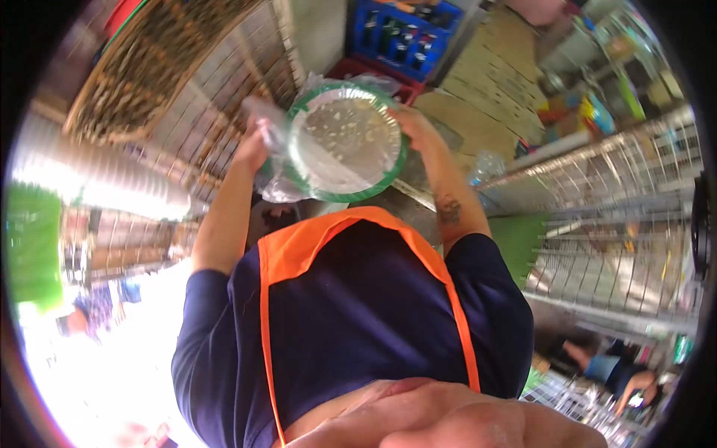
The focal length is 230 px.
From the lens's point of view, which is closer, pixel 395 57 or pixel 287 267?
pixel 287 267

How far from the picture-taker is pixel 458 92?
1.252m

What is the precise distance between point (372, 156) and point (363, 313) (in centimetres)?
32.4

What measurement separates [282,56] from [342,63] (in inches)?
19.46

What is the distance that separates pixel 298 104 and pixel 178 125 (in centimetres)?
26.9

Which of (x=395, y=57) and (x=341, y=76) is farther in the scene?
(x=341, y=76)

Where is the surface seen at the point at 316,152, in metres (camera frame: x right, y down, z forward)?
(-0.083, -0.150, 0.424)

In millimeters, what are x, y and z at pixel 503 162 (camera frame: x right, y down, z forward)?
(797, -372, 1061)

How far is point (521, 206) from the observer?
2.468 feet

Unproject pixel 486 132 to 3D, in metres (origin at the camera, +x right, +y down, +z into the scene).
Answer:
(0.839, -0.639, 1.256)

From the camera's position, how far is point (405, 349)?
0.574 feet

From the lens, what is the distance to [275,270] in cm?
25.7

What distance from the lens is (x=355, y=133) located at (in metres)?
0.440

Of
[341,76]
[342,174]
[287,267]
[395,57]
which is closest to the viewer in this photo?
[287,267]

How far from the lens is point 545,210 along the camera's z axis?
0.620m

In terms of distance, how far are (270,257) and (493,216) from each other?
958 mm

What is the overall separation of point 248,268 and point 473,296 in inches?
10.44

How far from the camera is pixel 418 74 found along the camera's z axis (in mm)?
842

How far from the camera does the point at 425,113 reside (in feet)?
4.105

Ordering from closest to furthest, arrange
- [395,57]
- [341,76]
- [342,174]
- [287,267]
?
[287,267] < [342,174] < [395,57] < [341,76]

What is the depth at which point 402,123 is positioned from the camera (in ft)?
1.349

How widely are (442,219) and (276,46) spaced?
59.9 centimetres
